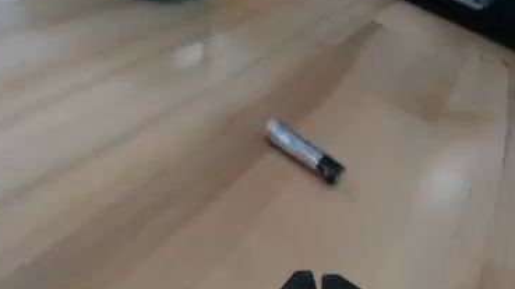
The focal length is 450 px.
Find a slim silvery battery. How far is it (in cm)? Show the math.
Location: (300, 150)
Endpoints: (266, 125), (338, 176)
Size in the image = sqrt((338 - 266)**2 + (176 - 125)**2) = 88 px
Actual size ~ 4.4 cm
Depth = focal length * actual size / size in the image = 450 * 4.4 / 88 = 22.5 cm
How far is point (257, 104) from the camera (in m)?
0.249
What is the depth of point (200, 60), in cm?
26.8
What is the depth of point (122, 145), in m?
0.192
